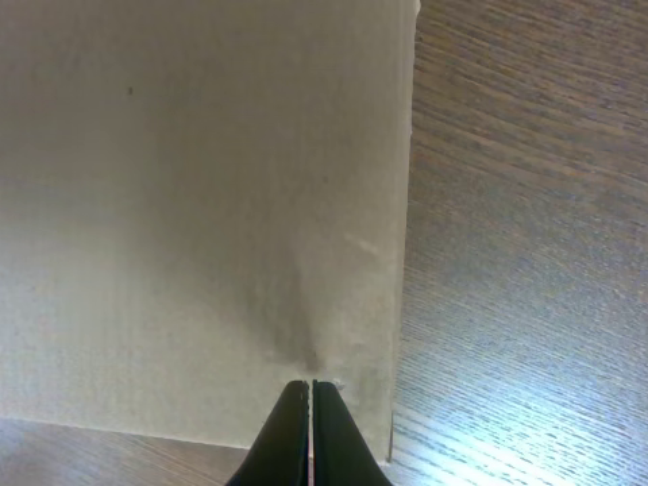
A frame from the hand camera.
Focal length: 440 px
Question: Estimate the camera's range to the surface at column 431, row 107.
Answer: 20.7 centimeters

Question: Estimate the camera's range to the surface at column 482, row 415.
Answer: 23.8 centimeters

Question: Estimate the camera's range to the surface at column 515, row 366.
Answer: 22.9 centimeters

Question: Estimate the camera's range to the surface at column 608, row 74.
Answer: 19.2 centimeters

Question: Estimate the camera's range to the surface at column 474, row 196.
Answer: 21.3 centimeters

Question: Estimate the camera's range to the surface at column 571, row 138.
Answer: 20.0 centimeters

